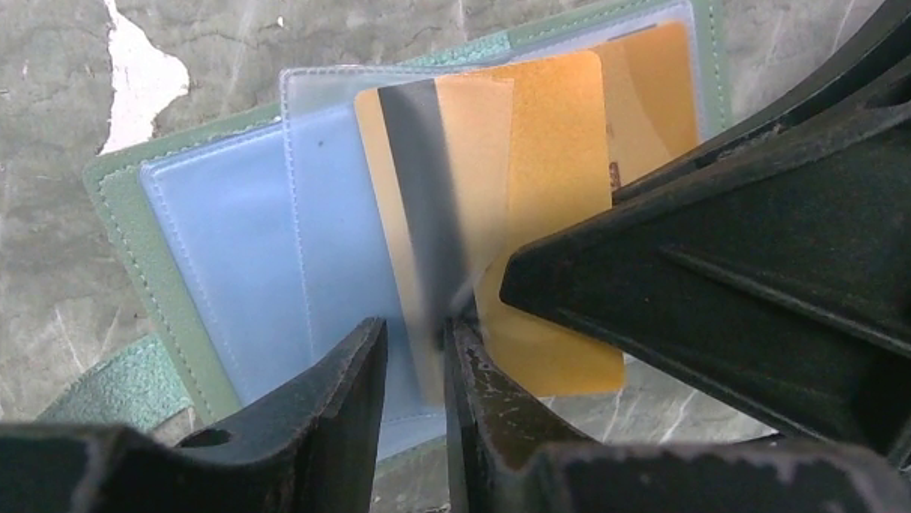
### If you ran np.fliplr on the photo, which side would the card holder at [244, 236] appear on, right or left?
Right

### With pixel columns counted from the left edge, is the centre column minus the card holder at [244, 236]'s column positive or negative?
Positive

